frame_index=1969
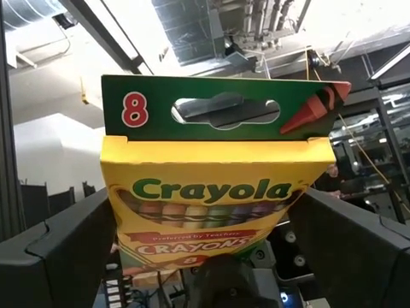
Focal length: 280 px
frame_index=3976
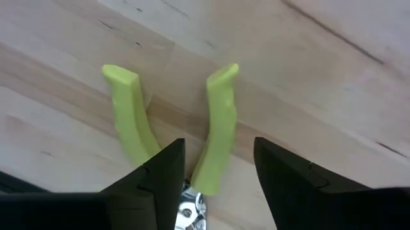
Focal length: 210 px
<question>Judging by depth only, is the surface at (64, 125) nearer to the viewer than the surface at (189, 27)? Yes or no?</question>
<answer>No</answer>
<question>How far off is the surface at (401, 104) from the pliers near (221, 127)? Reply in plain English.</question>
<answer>Around 10 centimetres, point to point.</answer>
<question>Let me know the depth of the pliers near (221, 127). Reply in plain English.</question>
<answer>It's about 10 centimetres away.</answer>
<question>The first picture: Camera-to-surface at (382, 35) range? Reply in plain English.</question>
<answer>397 centimetres, roughly.</answer>
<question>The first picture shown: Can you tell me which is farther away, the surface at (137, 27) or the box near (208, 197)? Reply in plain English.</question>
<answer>The surface at (137, 27) is further.</answer>
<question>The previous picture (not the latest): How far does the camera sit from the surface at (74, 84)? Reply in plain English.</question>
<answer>Depth: 323 centimetres.</answer>
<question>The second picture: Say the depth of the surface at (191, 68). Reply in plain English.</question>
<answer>I'd estimate 11 centimetres.</answer>
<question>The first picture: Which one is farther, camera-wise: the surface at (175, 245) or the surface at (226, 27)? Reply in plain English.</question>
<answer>The surface at (226, 27), it's more distant.</answer>
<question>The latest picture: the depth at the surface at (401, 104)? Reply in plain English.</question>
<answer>11 centimetres.</answer>
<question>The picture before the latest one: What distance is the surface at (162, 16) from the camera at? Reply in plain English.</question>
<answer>Close to 232 centimetres.</answer>
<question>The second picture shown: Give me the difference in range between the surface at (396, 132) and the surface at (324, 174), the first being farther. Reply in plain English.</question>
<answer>Close to 5 centimetres.</answer>
